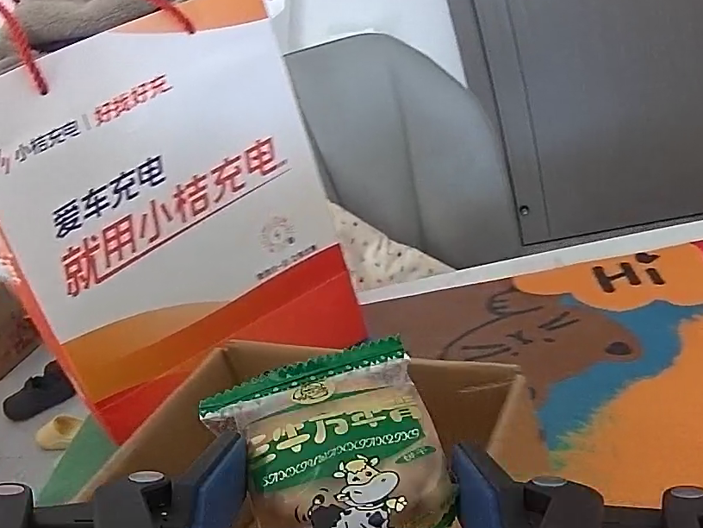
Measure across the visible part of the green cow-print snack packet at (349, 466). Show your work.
Real size ≈ 4.1 cm
Edge pixels: (251, 495), (439, 440)
Size in the image = √((439 - 251)² + (495 - 440)²) = 196 px
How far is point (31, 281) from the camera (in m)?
0.336
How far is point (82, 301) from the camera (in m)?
0.356
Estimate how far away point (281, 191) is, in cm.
40.7
